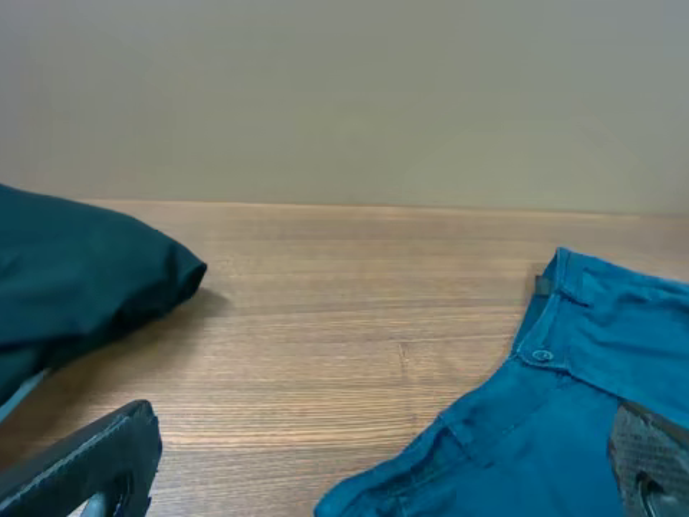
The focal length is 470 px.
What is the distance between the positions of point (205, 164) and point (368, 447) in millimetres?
424

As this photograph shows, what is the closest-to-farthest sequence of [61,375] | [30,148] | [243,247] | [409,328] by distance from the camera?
[61,375], [409,328], [243,247], [30,148]

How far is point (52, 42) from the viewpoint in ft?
1.71

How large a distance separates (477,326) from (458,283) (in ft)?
0.23

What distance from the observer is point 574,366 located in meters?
0.35

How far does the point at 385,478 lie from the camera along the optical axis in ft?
0.88

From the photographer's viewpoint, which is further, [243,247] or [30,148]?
[30,148]

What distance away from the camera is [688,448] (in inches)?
2.65

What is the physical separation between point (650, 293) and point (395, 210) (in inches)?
12.30

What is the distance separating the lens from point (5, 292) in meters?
0.32

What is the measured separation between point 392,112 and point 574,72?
0.23 meters

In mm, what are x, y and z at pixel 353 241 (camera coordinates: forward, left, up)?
(537, -12, 19)

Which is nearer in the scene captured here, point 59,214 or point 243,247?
point 59,214

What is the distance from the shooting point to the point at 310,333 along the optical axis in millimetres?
392

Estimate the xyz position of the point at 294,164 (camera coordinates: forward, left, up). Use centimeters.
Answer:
(59.6, 6.1, 11.8)

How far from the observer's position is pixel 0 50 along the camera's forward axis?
0.53 m

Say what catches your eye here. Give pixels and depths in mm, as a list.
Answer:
- black garment (29, 289): 320 mm

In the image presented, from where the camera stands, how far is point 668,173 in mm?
609
